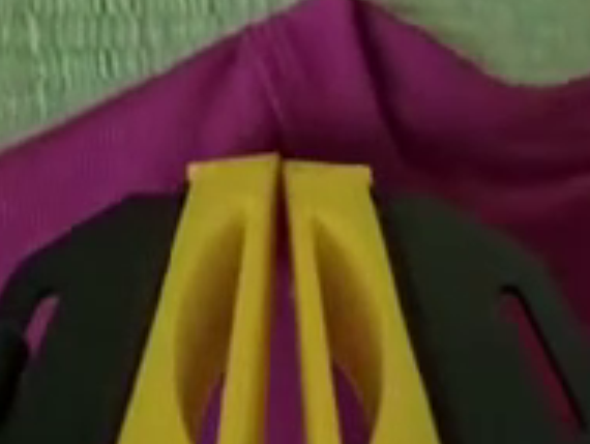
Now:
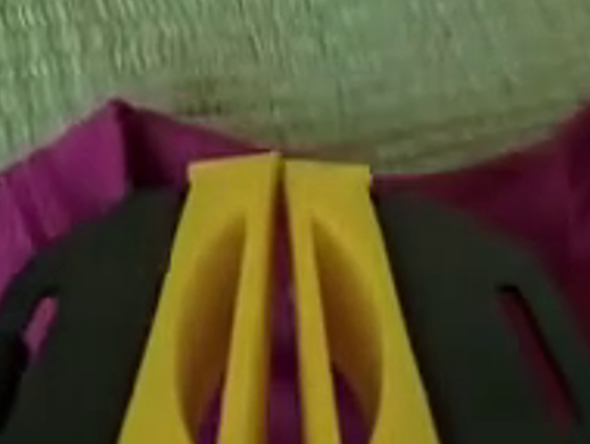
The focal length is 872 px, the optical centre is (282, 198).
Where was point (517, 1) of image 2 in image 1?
out of view
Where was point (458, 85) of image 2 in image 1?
out of view
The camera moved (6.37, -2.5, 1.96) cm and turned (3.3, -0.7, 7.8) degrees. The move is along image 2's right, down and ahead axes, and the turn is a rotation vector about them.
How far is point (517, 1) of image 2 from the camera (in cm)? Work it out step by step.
Same point in image 1: out of view, so can't triangulate
Estimated depth ≈ 36.5 cm
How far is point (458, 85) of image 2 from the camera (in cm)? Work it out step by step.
Same point in image 1: out of view, so can't triangulate
Estimated depth ≈ 33.1 cm
